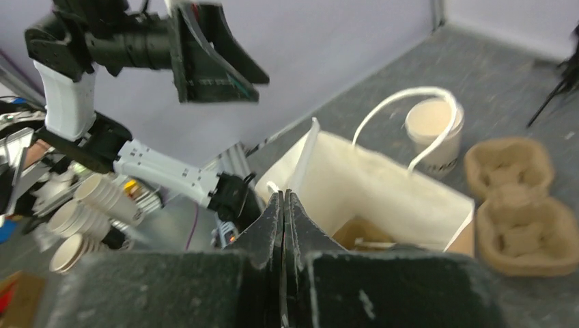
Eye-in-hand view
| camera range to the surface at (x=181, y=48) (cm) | 29.9 |
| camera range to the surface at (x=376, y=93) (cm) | 80.3 |
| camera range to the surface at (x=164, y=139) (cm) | 85.7 |
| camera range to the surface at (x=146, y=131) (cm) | 82.3 |
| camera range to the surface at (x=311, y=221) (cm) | 10.3 |
